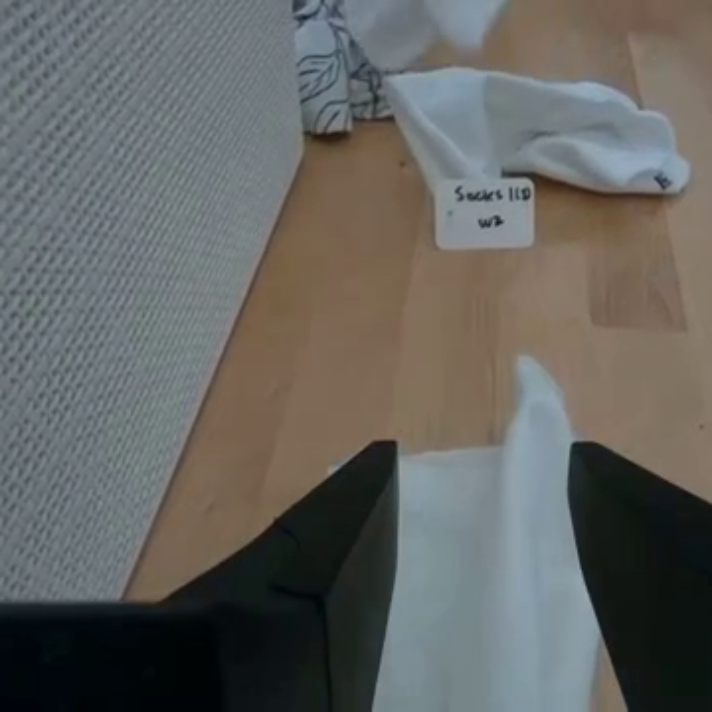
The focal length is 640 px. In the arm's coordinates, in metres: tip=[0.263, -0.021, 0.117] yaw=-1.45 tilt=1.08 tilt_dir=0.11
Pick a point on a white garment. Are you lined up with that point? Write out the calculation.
White garment: pixel (483, 576)
Where the gripper would land if it went straight down: (463, 658)
Error right in the picture ≈ 0.007 m
Error up in the picture ≈ 0.027 m
Picture right, in the arm's axes = (cos(yaw), sin(yaw)) = (cos(-1.45), sin(-1.45)) = (0.121, -0.993)
Picture up, in the arm's axes = (-sin(yaw), cos(yaw)) = (0.993, 0.121)
Move = error right × picture right + error up × picture up = 0.007 × (0.121, -0.993) + 0.027 × (0.993, 0.121) = (0.028, -0.004) m
Target = tip + move = (0.263, -0.021) + (0.028, -0.004) = (0.291, -0.025) m
Distance to move = √(0.028² + (-0.004)²) = 0.028 m
Lined up (within 0.02 m)? 0.028 ≥ 0.02, so no
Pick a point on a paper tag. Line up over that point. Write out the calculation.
Paper tag: pixel (487, 212)
Where the gripper would land if it went straight down: (463, 658)
Error right in the picture ≈ 0.019 m
Error up in the picture ≈ 0.210 m
Picture right, in the arm's axes = (cos(yaw), sin(yaw)) = (cos(-1.45), sin(-1.45)) = (0.121, -0.993)
Picture up, in the arm's axes = (-sin(yaw), cos(yaw)) = (0.993, 0.121)
Move = error right × picture right + error up × picture up = 0.019 × (0.121, -0.993) + 0.210 × (0.993, 0.121) = (0.211, 0.007) m
Target = tip + move = (0.263, -0.021) + (0.211, 0.007) = (0.474, -0.014) m
Distance to move = √(0.211² + 0.007²) = 0.211 m
Lined up already (within 0.02 m)? 0.211 ≥ 0.02, so no
